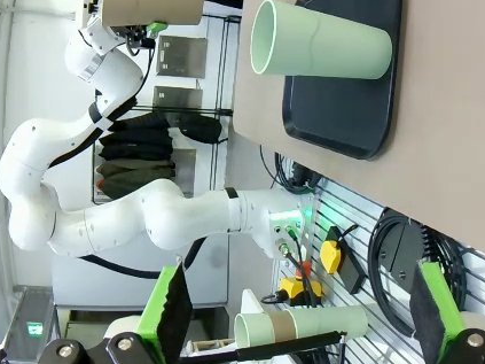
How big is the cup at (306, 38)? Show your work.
Actual size ≈ 17.3 cm
Edge pixels: (252, 36), (391, 42)
Apparent size = √((391 − 252)² + (42 − 36)²) = 139 px
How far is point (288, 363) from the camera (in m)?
0.899
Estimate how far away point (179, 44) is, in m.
4.202
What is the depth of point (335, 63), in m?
0.473
